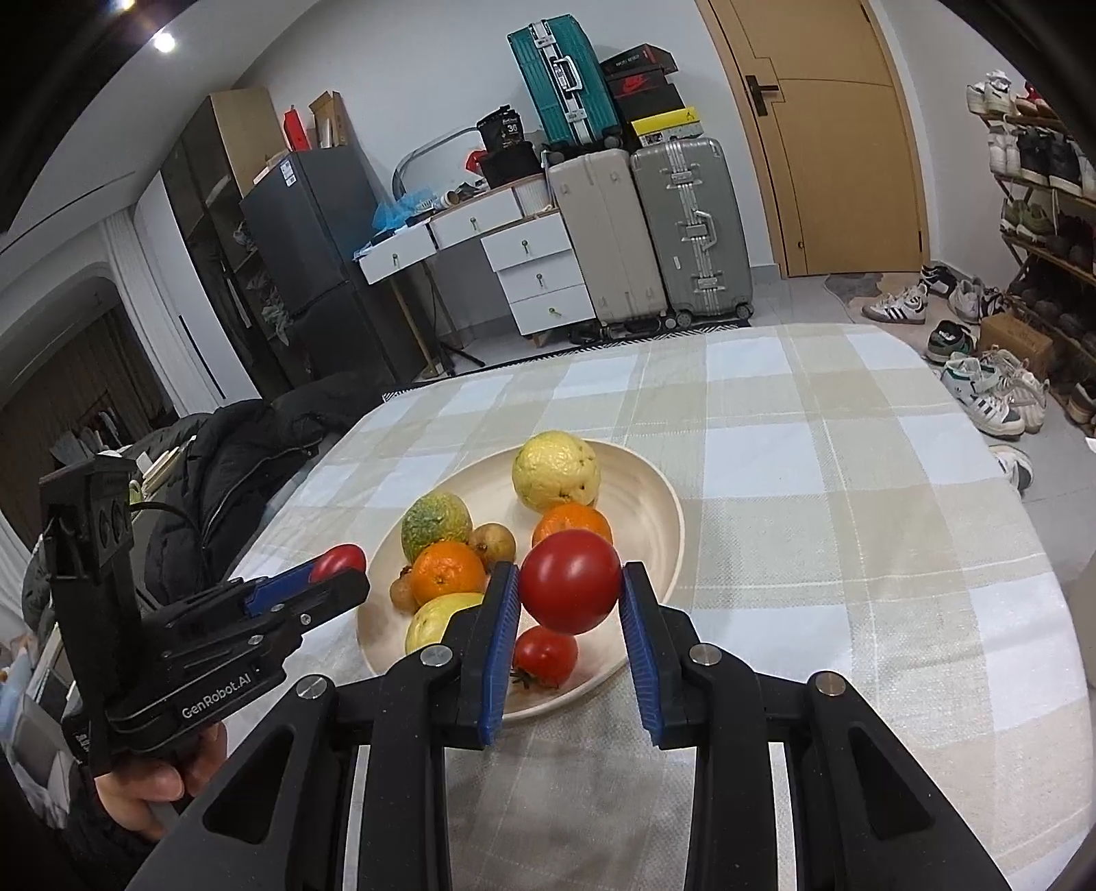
**Suppose you skip the round tomato at (568, 580) except when it is farther from the camera than the green-yellow fruit at (557, 468). Do you skip the round tomato at (568, 580)?**
yes

**In a camera frame with z pointing forward, is the z-offset from the round tomato at (568, 580) to the green-yellow fruit at (557, 468) positive or negative?**
positive

